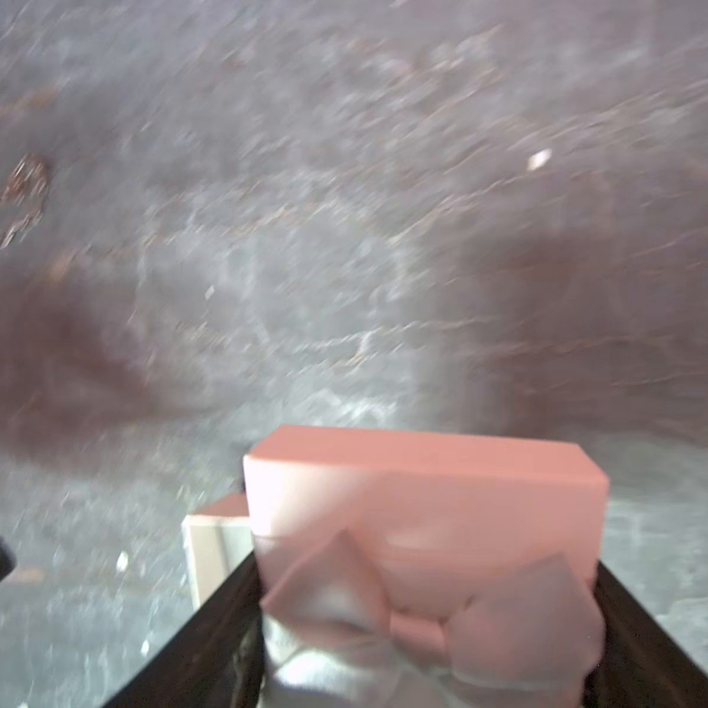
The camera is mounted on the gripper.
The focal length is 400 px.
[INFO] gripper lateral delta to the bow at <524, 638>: right 0.019 m
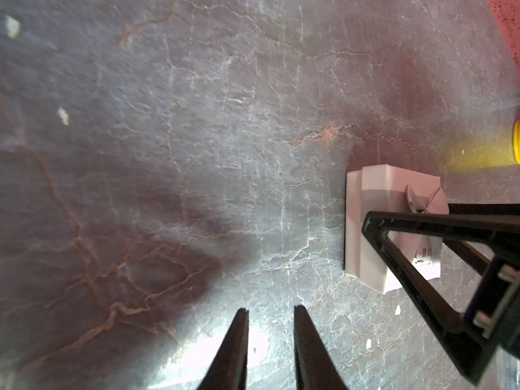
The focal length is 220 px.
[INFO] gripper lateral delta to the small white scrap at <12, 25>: left 0.088 m
